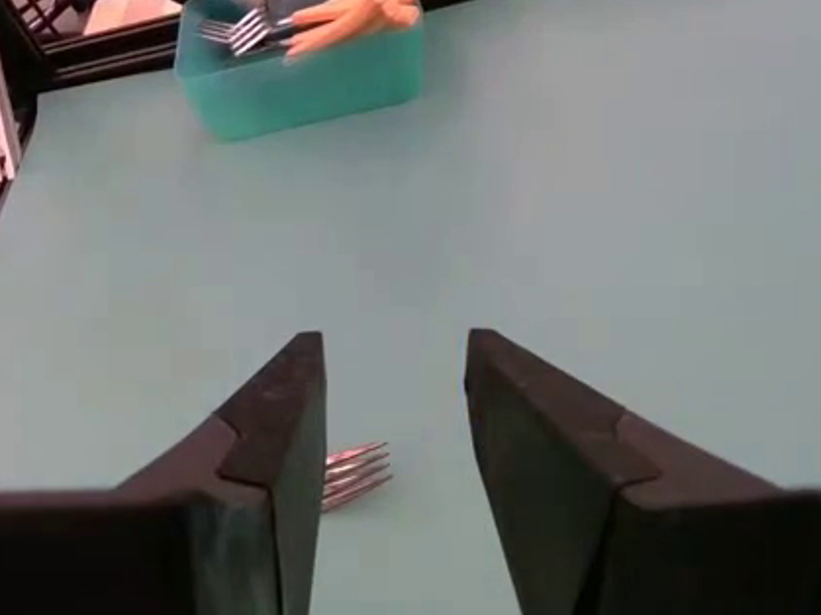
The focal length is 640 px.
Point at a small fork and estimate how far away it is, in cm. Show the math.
Position in the image: (355, 474)
Opposite edges: (343, 451), (362, 494)
Size in the image = √((362 - 343)² + (494 - 451)²) = 47 px
Actual size ≈ 2.2 cm
Depth = focal length · actual size / size in the image = 640 · 2.2 / 47 = 30.0 cm
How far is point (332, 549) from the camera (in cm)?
29.8
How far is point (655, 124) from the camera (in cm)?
41.9
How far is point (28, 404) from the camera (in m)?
0.390
